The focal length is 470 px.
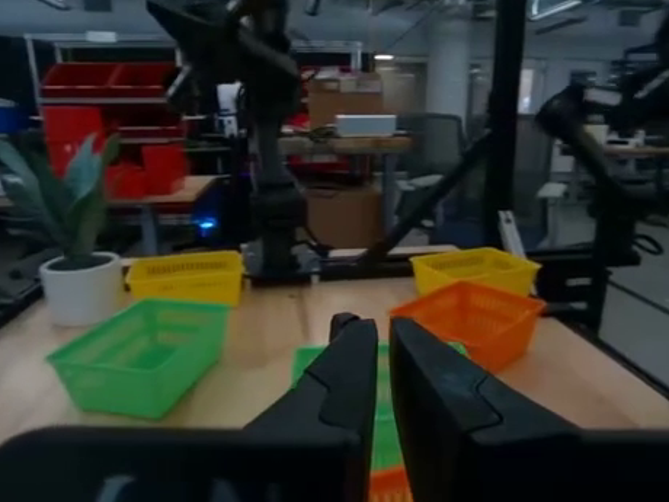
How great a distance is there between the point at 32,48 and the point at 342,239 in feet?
11.217

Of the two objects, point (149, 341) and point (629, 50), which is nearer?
point (149, 341)

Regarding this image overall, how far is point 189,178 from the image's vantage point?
8.538 feet

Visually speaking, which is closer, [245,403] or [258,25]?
[245,403]

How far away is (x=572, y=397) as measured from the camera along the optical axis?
0.444 meters

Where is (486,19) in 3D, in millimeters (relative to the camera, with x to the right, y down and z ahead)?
(1418, -2152, 4356)

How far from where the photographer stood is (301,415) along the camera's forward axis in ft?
0.203

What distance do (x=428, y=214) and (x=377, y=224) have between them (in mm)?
1797

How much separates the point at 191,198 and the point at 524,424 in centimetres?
216.6

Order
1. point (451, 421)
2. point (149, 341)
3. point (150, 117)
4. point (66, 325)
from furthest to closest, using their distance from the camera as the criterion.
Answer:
point (150, 117) → point (66, 325) → point (149, 341) → point (451, 421)

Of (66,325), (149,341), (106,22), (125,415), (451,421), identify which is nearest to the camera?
(451,421)

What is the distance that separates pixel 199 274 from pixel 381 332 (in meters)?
0.272

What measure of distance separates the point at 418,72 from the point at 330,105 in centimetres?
231.8

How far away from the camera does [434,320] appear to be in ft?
1.945

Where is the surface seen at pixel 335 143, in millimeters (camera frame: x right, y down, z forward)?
(6, -530, 2335)

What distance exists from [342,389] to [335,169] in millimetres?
2810

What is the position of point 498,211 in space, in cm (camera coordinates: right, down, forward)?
(27.4, -6.5, 78.1)

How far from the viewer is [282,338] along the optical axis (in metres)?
0.577

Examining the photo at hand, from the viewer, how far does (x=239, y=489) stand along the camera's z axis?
3.4cm

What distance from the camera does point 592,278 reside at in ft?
2.758

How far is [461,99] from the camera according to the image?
14.710 ft

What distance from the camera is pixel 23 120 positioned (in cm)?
382.3

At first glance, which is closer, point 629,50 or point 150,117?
point 150,117
